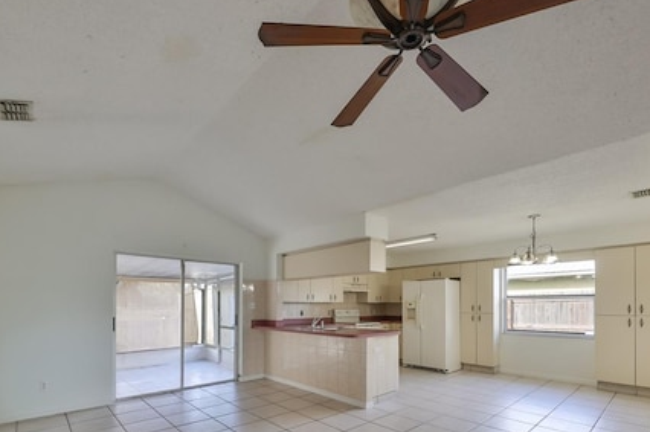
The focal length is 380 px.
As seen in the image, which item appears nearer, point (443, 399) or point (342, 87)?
point (342, 87)

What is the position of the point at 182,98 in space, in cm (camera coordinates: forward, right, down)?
(300, -107, -87)

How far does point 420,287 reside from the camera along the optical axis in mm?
6885

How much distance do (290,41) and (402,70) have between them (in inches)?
47.1

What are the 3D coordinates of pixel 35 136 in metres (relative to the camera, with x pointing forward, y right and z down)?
(3.20, -2.33, -0.62)

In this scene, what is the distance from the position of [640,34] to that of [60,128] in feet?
12.8

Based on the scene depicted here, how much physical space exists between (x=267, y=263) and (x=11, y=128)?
408cm

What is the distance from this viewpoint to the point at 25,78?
233 cm

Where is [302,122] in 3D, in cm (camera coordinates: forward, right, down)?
(332, -18, -77)

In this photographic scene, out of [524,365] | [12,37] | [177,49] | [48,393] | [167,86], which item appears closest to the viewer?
[12,37]

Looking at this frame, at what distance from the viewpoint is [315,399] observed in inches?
189

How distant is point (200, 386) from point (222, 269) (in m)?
1.84

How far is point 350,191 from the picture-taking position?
14.1 feet

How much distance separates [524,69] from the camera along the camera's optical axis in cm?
238

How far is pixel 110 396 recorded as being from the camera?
458cm

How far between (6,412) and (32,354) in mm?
622

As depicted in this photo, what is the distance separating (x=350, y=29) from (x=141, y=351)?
6.97m

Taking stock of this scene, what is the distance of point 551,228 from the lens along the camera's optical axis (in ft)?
17.7

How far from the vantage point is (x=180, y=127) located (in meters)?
3.59

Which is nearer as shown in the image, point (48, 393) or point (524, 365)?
point (48, 393)

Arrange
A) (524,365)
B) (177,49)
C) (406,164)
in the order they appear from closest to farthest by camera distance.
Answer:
(177,49)
(406,164)
(524,365)

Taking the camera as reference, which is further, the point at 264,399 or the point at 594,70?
the point at 264,399

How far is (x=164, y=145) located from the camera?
13.3 ft
